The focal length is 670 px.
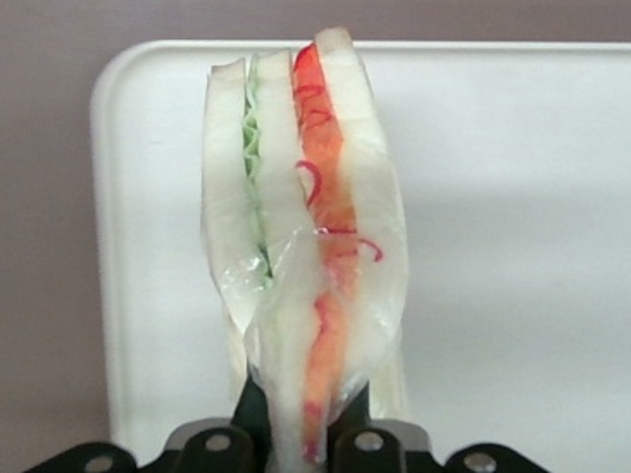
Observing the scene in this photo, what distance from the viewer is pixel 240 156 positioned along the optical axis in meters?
0.175

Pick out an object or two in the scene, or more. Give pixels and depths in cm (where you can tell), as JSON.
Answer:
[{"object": "clear-wrapped sandwich", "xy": [302, 239]}, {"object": "cream tray", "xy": [619, 256], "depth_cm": 34.9}]

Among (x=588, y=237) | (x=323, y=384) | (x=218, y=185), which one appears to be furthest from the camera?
(x=588, y=237)

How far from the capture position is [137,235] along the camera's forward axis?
1.098 feet

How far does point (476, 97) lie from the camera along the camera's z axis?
1.074 ft

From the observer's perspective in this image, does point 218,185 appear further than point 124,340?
No

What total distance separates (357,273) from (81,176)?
0.219m

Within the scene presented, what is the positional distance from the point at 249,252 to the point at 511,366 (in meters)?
0.244

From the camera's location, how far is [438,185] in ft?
1.104

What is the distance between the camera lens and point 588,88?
0.329 metres

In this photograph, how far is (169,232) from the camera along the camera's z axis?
0.335 meters

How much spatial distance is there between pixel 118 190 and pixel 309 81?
0.560 feet

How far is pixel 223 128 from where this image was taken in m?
0.182

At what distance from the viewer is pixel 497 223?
13.48 inches

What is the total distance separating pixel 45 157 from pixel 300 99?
19.0 centimetres

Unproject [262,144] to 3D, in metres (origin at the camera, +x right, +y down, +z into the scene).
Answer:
(-0.014, -0.024, 0.175)

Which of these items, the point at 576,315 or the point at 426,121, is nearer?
the point at 426,121

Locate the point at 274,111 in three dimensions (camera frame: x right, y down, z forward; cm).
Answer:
(-1.1, -3.4, 18.2)
